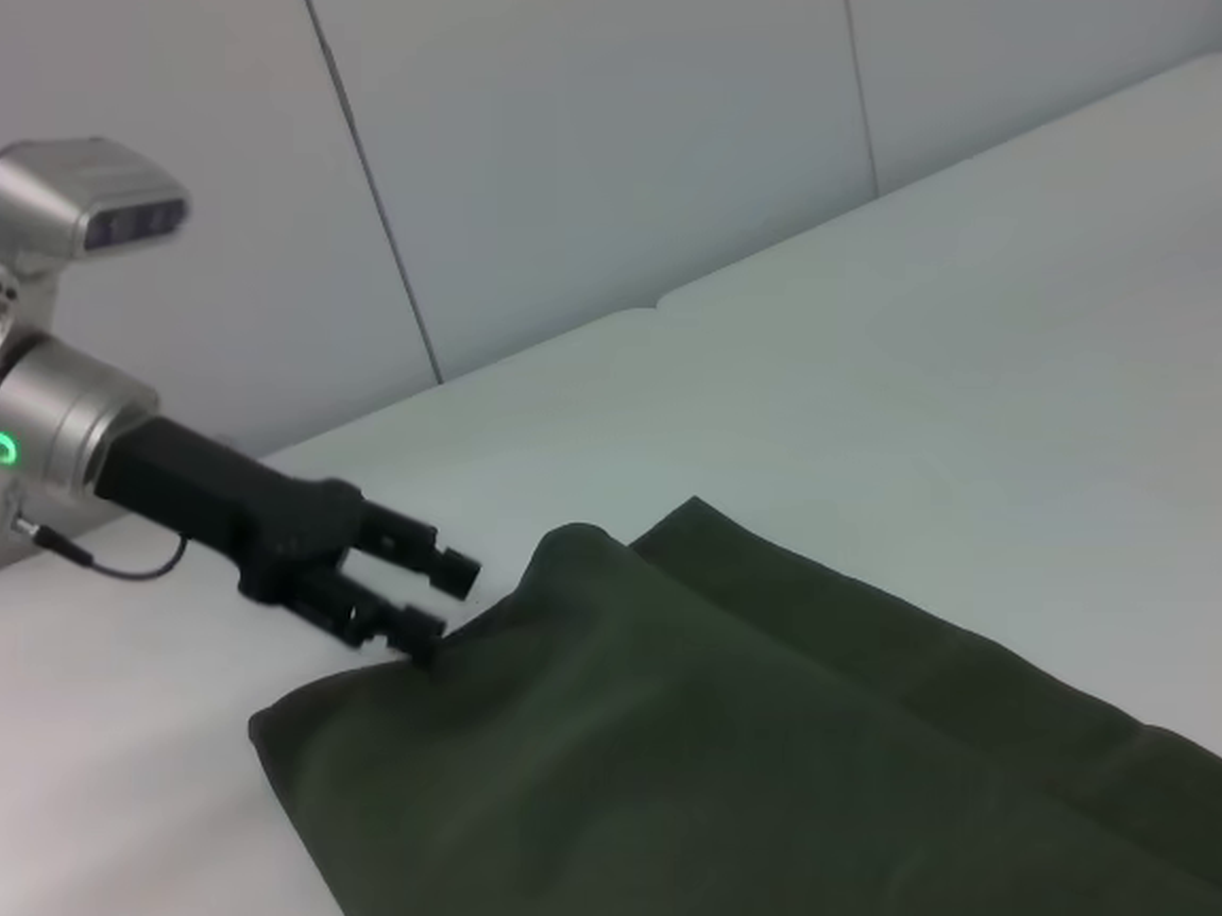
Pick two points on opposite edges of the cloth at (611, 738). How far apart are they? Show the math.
Actual size ≈ 34.9 cm
Edges: (253, 738), (1180, 738)
Size in pixels = 1180 − 253 = 927 px
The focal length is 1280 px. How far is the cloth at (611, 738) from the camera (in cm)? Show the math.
Distance = focal length × actual size / size in pixels = 1280 × 34.9 / 927 = 48.2 cm
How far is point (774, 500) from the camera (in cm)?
61.9
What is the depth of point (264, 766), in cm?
51.8
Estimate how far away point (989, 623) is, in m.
0.49
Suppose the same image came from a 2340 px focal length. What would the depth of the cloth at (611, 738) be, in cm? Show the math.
Distance = focal length × actual size / size in pixels = 2340 × 34.9 / 927 = 88.1 cm
